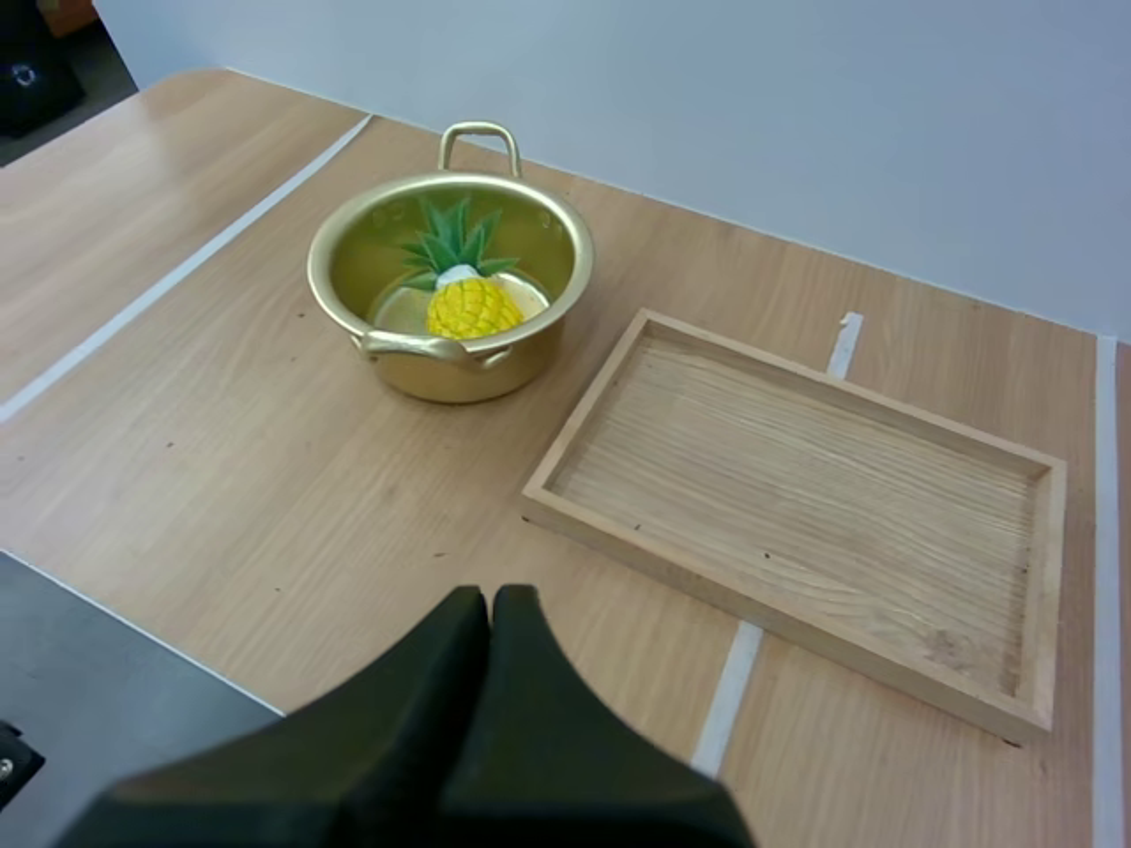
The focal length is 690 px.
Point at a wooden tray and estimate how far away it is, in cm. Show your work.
Pixel: (861, 525)
Opposite edges: (584, 396), (1057, 611)
Size in the image = sqrt((1057 - 584)^2 + (611 - 396)^2) = 520 px
True size ≈ 26.2 cm
Depth = focal length * true size / size in the image = 690 * 26.2 / 520 = 34.8 cm
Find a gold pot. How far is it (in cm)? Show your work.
Pixel: (356, 264)
Opposite edges: (384, 183), (542, 370)
Size in the image = sqrt((542 - 384)^2 + (370 - 183)^2) = 245 px
True size ≈ 16.1 cm
Depth = focal length * true size / size in the image = 690 * 16.1 / 245 = 45.3 cm
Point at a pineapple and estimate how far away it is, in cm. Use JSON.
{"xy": [469, 308], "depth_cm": 39.7}
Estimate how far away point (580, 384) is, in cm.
43.8
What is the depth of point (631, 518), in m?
0.37
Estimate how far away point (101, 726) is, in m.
0.31
